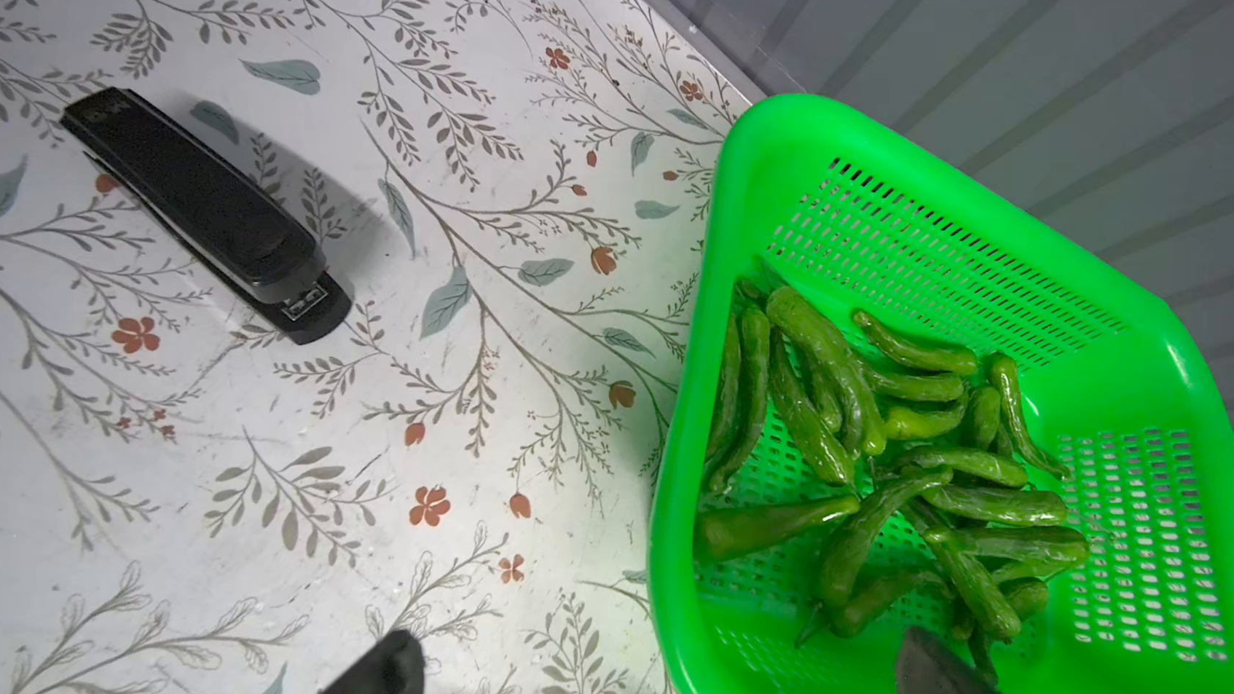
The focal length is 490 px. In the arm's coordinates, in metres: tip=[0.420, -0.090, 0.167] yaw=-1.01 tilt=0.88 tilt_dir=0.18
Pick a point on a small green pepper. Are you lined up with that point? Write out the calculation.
Small green pepper: pixel (939, 359)
Spot straight below the gripper: (521, 595)
Offset right in the picture ≈ 0.261 m
Offset up in the picture ≈ 0.131 m
Picture right, in the arm's axes = (cos(yaw), sin(yaw)) = (cos(-1.01), sin(-1.01)) = (0.532, -0.847)
Picture up, in the arm's axes = (-sin(yaw), cos(yaw)) = (0.847, 0.532)
Move = offset right * picture right + offset up * picture up = 0.261 * (0.532, -0.847) + 0.131 * (0.847, 0.532) = (0.250, -0.151) m
New position = tip + move = (0.420, -0.090) + (0.250, -0.151) = (0.670, -0.241) m
Distance to move = sqrt(0.250^2 + (-0.151)^2) = 0.292 m
Lined up (within 0.02 m)? 0.292 >= 0.02, so no
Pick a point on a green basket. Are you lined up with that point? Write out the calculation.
Green basket: pixel (1143, 671)
Spot straight below the gripper: (521, 595)
Offset right in the picture ≈ 0.365 m
Offset up in the picture ≈ -0.049 m
Picture right, in the arm's axes = (cos(yaw), sin(yaw)) = (cos(-1.01), sin(-1.01)) = (0.532, -0.847)
Picture up, in the arm's axes = (-sin(yaw), cos(yaw)) = (0.847, 0.532)
Move = offset right * picture right + offset up * picture up = 0.365 * (0.532, -0.847) + (-0.049) * (0.847, 0.532) = (0.153, -0.335) m
New position = tip + move = (0.420, -0.090) + (0.153, -0.335) = (0.573, -0.425) m
Distance to move = sqrt(0.153^2 + (-0.335)^2) = 0.368 m
Lined up (within 0.02 m)? 0.368 >= 0.02, so no
